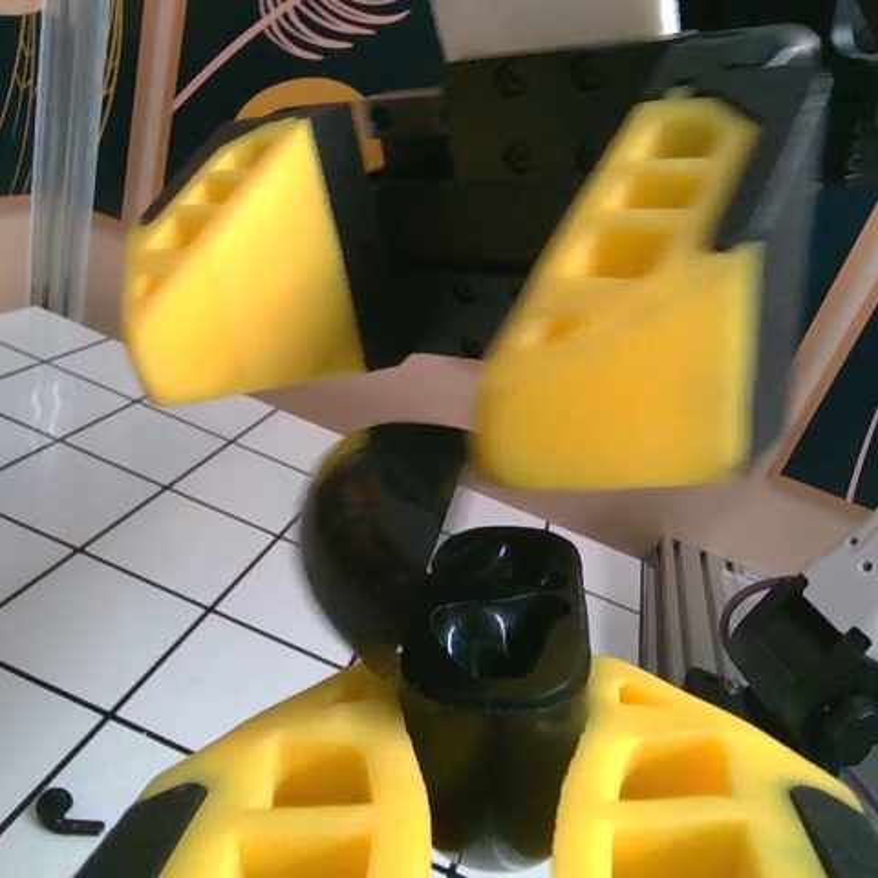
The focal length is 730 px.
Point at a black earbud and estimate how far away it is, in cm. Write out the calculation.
Pixel: (55, 803)
Endpoints: (39, 795), (85, 835)
Span in pixels = sqrt((85 - 39)**2 + (835 - 795)**2) = 61 px
Actual span ~ 2.9 cm
Depth = focal length * actual span / span in pixels = 730 * 2.9 / 61 = 34.7 cm
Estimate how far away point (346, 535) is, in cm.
7.6
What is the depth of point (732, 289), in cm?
8.4
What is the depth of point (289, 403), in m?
0.807
